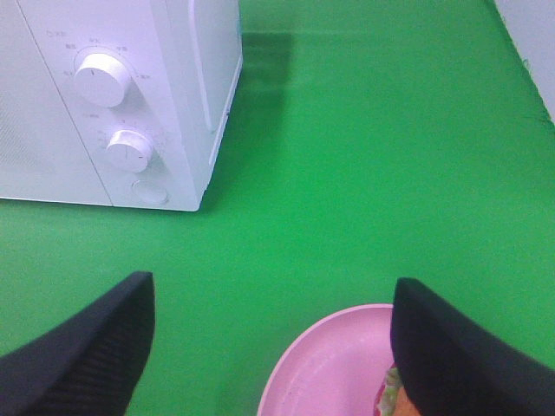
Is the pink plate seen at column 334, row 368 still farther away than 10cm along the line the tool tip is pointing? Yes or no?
Yes.
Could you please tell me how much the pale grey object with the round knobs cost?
I'm sorry, but I can't tell its price from the photo.
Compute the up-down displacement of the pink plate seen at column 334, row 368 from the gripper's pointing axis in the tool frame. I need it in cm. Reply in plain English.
Move 18.8cm down.
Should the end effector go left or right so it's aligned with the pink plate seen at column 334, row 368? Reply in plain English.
Right, as far as I can tell.
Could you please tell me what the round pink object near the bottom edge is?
A plate
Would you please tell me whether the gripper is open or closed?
It is open.
